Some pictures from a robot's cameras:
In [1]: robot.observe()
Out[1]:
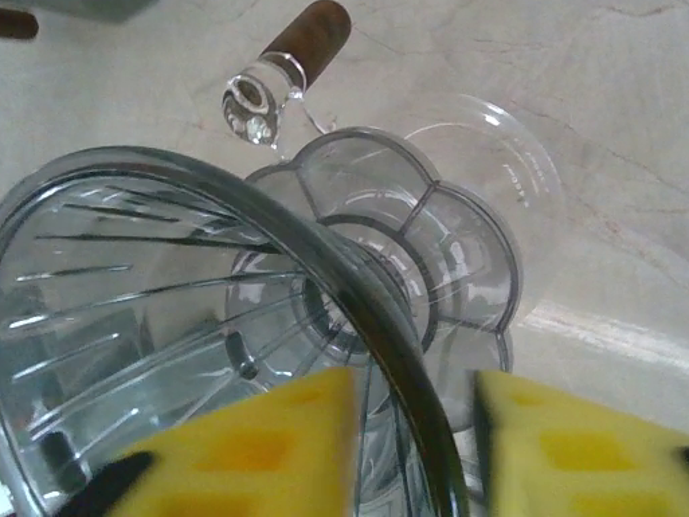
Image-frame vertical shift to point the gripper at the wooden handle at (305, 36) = up
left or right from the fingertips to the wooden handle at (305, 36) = left
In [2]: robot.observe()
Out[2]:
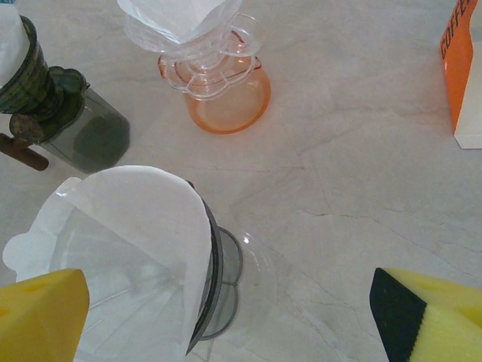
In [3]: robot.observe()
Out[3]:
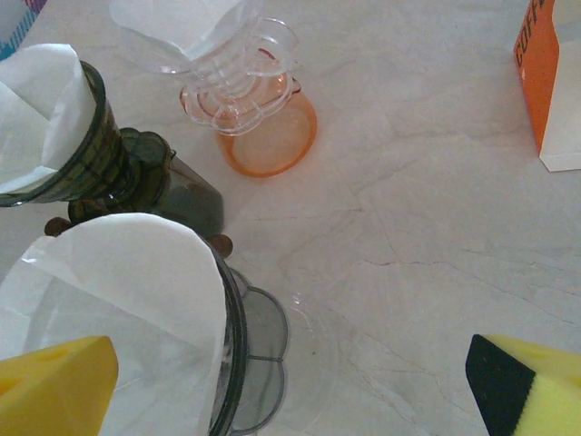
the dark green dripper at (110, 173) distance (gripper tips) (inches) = 7.7
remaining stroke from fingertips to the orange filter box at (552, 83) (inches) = 7.8
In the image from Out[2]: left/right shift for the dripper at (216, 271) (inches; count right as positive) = -0.2
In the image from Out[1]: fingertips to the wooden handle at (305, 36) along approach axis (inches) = 5.3
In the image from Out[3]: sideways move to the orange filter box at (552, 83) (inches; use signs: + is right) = +7.2
